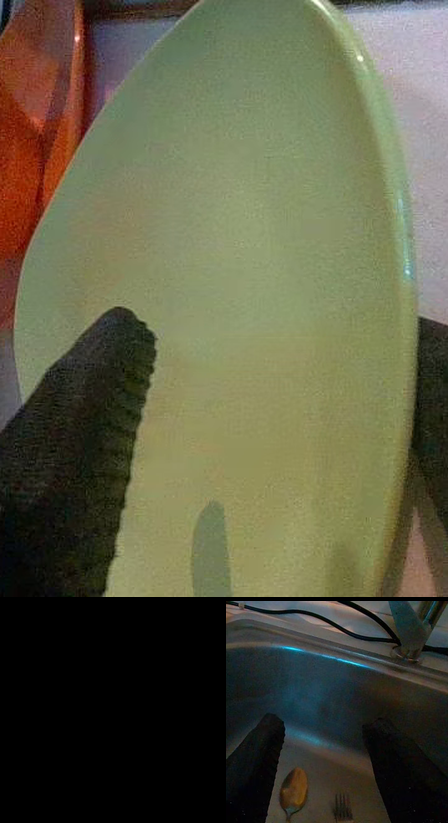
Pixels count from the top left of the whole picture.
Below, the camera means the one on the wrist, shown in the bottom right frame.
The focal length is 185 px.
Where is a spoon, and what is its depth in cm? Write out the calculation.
Location: (293, 793)
Endpoints: (279, 794), (307, 796)
Size in pixels = √((307 − 279)² + (796 − 794)²) = 28 px
Physical size ≈ 4.2 cm
Distance from the camera = focal length × physical size ÷ size in pixels = 185 × 4.2 ÷ 28 = 27.8 cm
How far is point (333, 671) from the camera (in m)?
0.264
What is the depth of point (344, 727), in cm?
30.9
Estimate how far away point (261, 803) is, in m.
0.069
